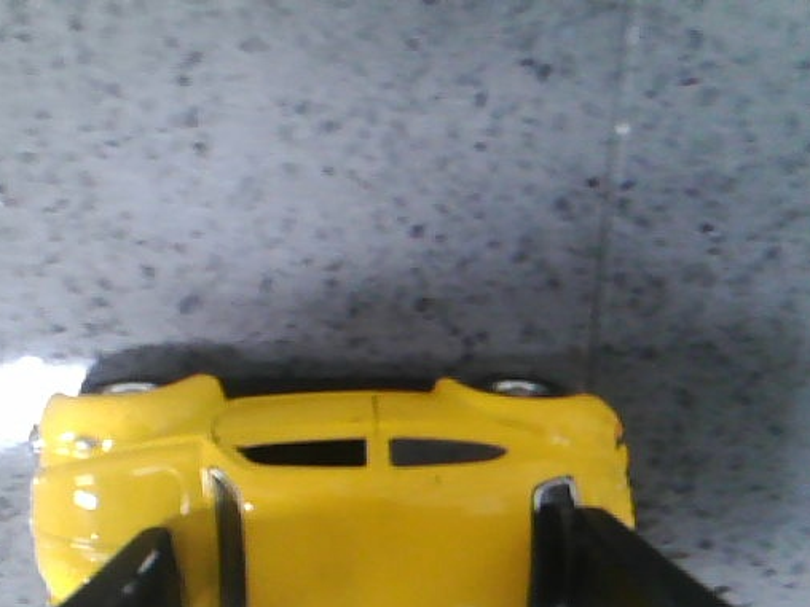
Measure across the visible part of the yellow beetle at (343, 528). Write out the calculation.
Actual span: about 7.5 cm
Edges: (32, 524), (531, 531)
Span in pixels = sqrt((531 - 32)^2 + (531 - 524)^2) = 499 px
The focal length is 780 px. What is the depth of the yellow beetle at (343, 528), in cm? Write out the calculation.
Distance = focal length * actual span / span in pixels = 780 * 7.5 / 499 = 11.7 cm
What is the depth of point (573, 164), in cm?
14.2
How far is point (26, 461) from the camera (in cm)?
14.9
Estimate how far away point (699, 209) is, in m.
0.144
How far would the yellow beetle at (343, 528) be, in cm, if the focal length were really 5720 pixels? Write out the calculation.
Distance = focal length * actual span / span in pixels = 5720 * 7.5 / 499 = 86.0 cm
